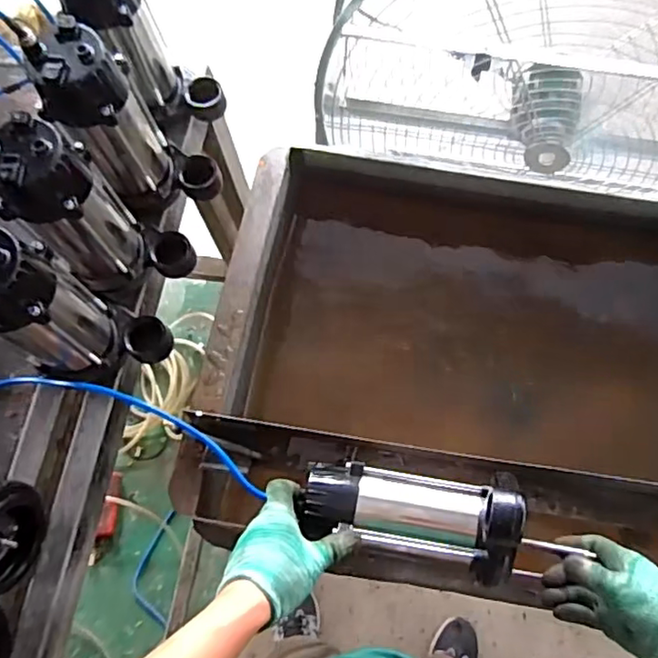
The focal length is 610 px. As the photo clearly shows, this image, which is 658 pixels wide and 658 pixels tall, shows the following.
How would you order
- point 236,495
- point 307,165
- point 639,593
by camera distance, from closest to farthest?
point 639,593
point 236,495
point 307,165

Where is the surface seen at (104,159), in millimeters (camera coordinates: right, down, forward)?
(-278, -210, 822)

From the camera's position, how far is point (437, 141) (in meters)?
1.069

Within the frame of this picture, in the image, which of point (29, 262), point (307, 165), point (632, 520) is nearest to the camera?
point (29, 262)

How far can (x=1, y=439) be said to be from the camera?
80.0cm

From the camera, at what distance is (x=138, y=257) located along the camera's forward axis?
32.91 inches

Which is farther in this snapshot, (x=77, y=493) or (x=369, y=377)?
(x=369, y=377)

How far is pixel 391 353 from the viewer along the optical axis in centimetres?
98.9

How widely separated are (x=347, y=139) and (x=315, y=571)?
775 millimetres

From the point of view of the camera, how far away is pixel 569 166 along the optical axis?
3.404 feet

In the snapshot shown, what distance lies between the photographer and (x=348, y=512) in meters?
0.629

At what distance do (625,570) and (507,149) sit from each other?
2.402ft

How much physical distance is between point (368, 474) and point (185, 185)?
0.488 metres

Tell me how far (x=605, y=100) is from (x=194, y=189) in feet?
2.430

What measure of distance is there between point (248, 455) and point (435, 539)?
247 millimetres

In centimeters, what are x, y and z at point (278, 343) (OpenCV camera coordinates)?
(-7.5, 2.6, 95.6)

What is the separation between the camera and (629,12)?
3.087 feet

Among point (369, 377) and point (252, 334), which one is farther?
point (369, 377)

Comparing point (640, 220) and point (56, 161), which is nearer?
point (56, 161)

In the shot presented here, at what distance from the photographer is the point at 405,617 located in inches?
55.02

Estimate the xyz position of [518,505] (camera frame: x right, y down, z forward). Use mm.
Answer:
(180, 168, 547)

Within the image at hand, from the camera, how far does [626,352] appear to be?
36.76 inches

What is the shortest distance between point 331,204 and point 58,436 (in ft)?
1.629
